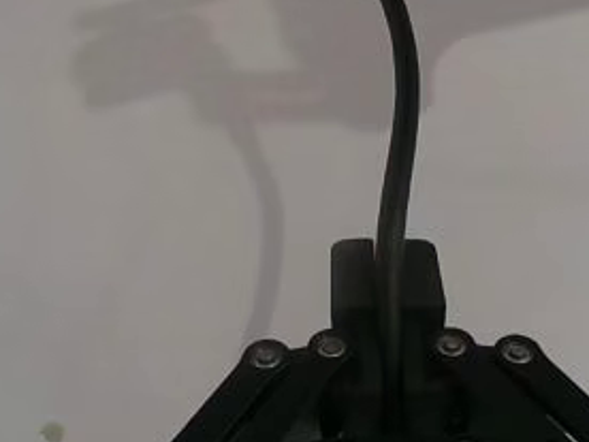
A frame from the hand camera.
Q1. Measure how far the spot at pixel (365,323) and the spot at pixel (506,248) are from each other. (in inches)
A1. Roughly 3.6 inches.

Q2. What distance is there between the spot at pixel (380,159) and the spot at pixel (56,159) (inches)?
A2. ~4.0 inches

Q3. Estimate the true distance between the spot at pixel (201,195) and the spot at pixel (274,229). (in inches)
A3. Roughly 1.0 inches.

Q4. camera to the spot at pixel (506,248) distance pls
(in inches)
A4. About 9.4 inches from the camera.

